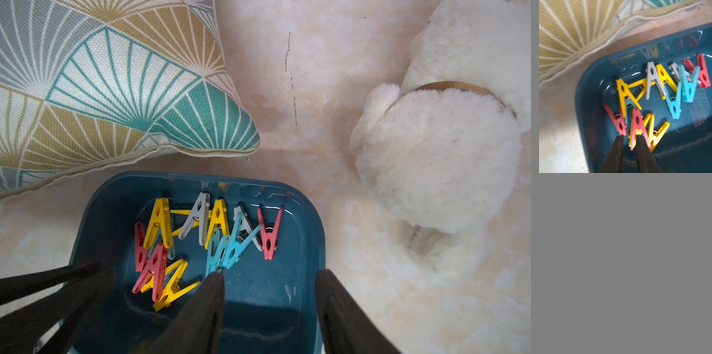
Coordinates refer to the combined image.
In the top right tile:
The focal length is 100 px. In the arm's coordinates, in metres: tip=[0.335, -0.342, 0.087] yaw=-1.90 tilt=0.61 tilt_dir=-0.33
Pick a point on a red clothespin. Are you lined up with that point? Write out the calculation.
Red clothespin: at (637, 127)
Going straight down, the gripper lands at: (628, 124)
Error right in the image ≈ 0.013 m
Error up in the image ≈ 0.000 m
Image right, in the arm's axes = (cos(yaw), sin(yaw)) = (cos(-1.90), sin(-1.90)) = (-0.323, -0.946)
Image up, in the arm's axes = (-sin(yaw), cos(yaw)) = (0.946, -0.323)
Move = error right * image right + error up * image up = 0.013 * (-0.323, -0.946) + 0.000 * (0.946, -0.323) = (-0.004, -0.012) m
Goal = tip + move = (0.335, -0.342) + (-0.004, -0.012) = (0.331, -0.354) m
Length of the move = sqrt((-0.004)^2 + (-0.012)^2) = 0.013 m
Lined up (within 0.02 m)? 0.013 < 0.02, so yes
